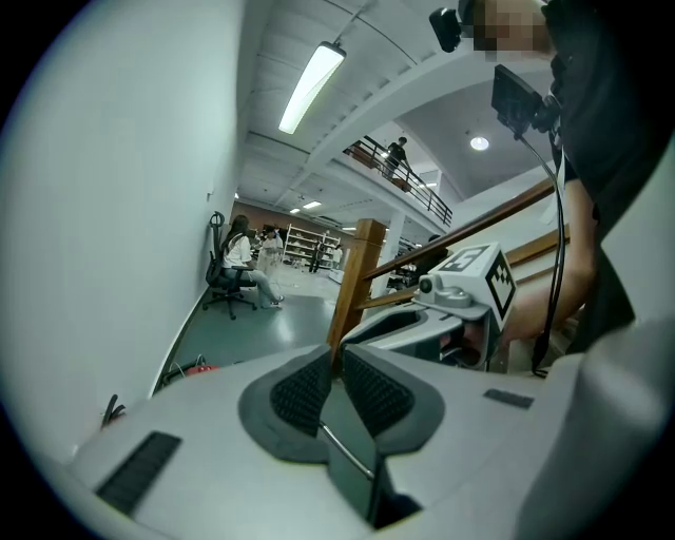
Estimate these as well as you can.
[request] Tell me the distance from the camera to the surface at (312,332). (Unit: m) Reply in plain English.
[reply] 1.91 m, roughly.
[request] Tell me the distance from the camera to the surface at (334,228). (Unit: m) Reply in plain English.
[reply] 6.04 m, roughly.
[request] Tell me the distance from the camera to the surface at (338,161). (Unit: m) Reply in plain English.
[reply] 2.63 m, roughly.
